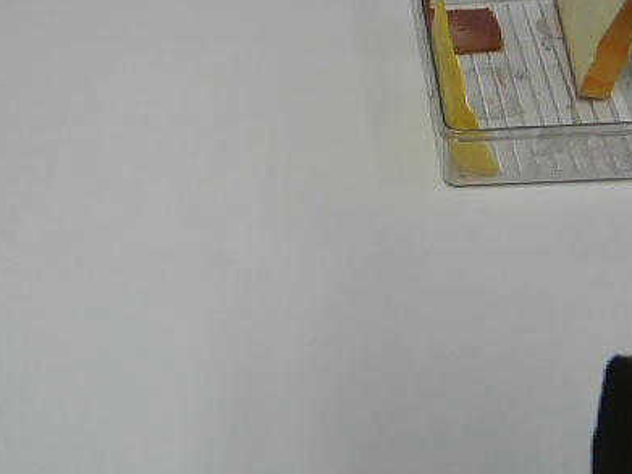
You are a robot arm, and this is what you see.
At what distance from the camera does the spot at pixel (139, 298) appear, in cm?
42 centimeters
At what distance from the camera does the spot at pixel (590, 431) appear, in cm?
37 centimeters
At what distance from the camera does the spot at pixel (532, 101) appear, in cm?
51 centimeters
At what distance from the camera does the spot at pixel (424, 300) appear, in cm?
42 centimeters
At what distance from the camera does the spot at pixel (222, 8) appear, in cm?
58 centimeters
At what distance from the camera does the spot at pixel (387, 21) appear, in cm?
57 centimeters
